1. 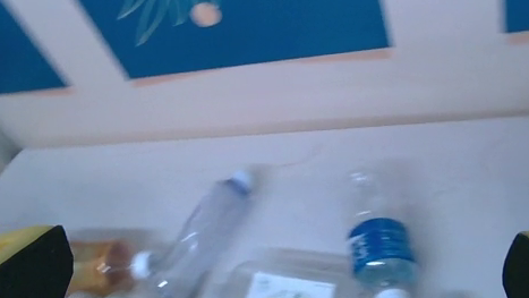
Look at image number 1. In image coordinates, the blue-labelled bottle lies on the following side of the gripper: right.
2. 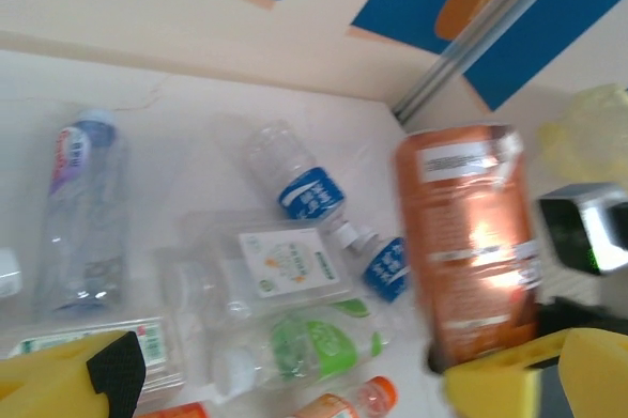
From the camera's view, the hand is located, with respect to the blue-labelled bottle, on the right.
